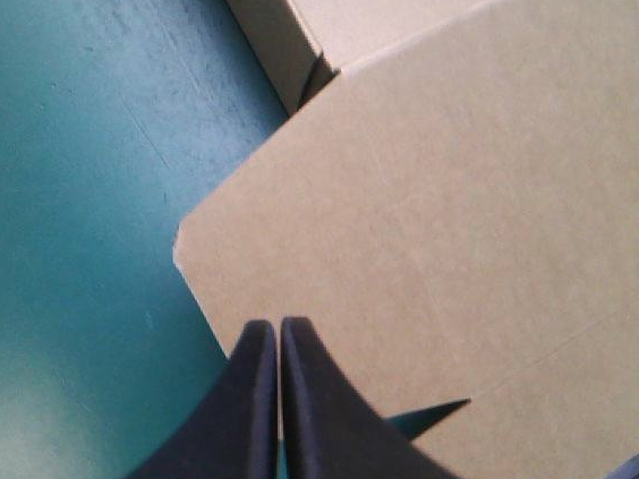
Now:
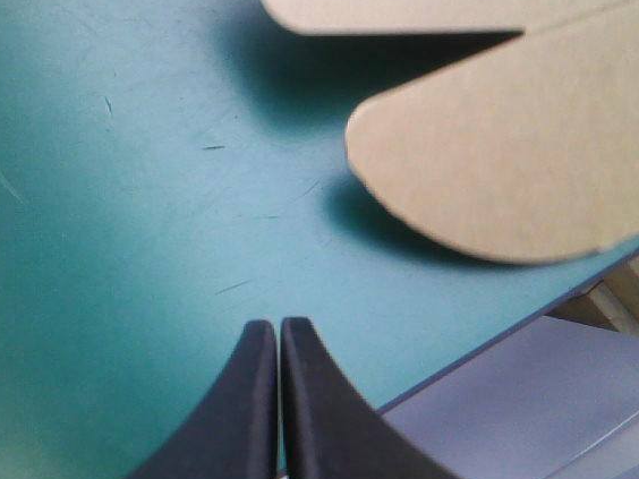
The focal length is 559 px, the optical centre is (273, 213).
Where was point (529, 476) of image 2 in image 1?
out of view
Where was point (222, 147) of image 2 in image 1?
hidden
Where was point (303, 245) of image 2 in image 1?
hidden
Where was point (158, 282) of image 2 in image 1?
out of view
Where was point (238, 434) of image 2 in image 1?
on the gripper
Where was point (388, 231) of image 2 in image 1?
hidden
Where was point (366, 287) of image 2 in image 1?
out of view
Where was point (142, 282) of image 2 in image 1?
out of view
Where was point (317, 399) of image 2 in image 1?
on the gripper
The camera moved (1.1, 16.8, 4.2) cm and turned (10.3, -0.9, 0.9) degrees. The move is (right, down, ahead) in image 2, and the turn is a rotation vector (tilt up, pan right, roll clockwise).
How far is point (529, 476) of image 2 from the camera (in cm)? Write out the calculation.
Same point in image 1: out of view, so can't triangulate
Estimated depth ≈ 21.2 cm
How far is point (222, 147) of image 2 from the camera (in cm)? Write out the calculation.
Same point in image 1: hidden, so can't triangulate
Estimated depth ≈ 25.1 cm
